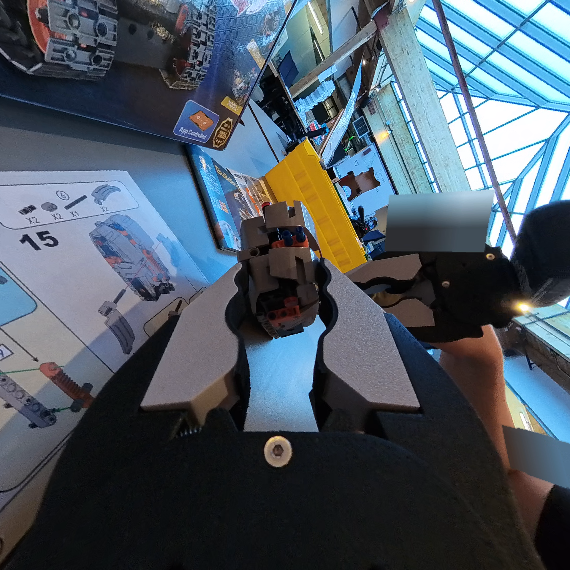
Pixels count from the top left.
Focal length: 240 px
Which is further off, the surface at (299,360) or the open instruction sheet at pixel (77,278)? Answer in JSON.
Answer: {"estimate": "surface at (299,360)"}
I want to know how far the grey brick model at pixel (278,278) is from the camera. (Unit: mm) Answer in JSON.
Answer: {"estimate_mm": 138}
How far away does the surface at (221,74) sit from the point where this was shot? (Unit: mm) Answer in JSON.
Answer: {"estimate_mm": 180}
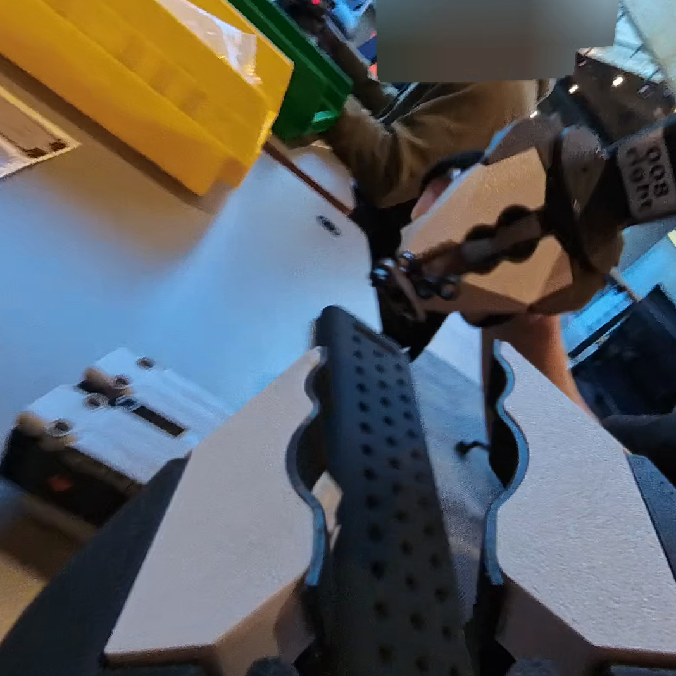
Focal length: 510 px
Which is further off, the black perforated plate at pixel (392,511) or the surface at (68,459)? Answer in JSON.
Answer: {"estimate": "black perforated plate at pixel (392,511)"}
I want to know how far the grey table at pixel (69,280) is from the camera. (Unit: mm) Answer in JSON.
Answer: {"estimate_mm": 302}
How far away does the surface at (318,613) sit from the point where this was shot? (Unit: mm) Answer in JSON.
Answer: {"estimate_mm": 71}
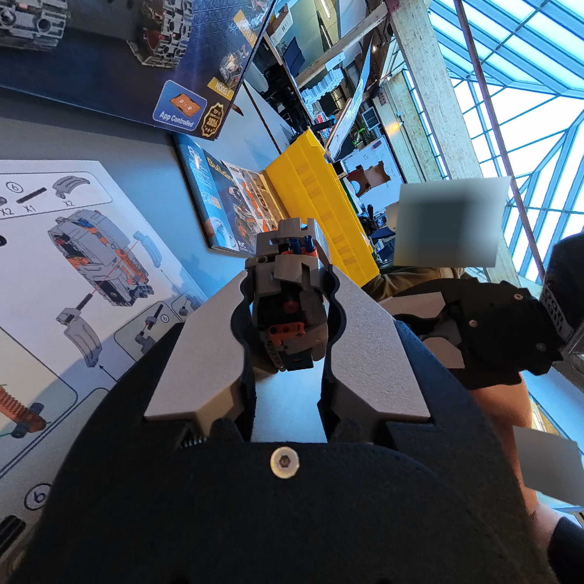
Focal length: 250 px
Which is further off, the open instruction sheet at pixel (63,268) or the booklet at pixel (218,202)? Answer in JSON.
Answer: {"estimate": "booklet"}
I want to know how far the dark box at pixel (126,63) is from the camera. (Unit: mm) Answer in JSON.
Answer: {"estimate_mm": 128}
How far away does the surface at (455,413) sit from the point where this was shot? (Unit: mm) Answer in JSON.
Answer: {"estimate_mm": 62}
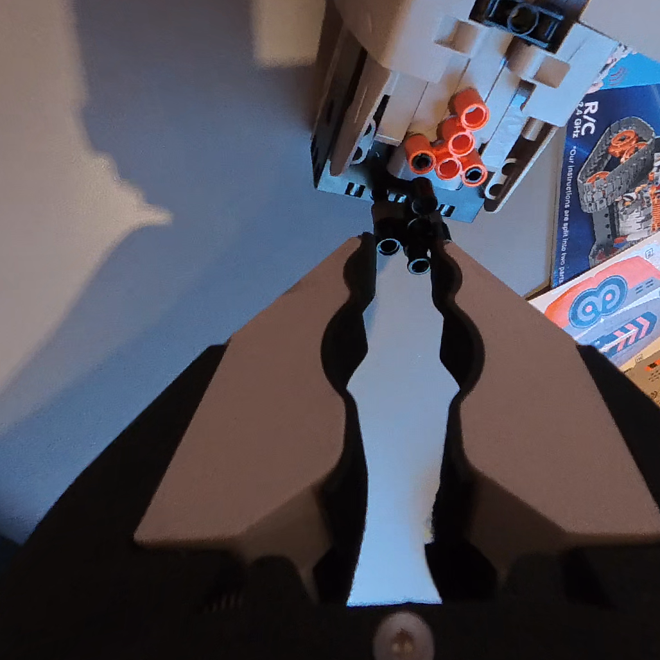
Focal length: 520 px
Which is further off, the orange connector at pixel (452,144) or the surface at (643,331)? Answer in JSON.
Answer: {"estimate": "surface at (643,331)"}
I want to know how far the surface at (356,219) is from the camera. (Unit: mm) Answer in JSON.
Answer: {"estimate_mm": 195}
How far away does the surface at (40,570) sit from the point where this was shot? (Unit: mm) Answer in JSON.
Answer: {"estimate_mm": 69}
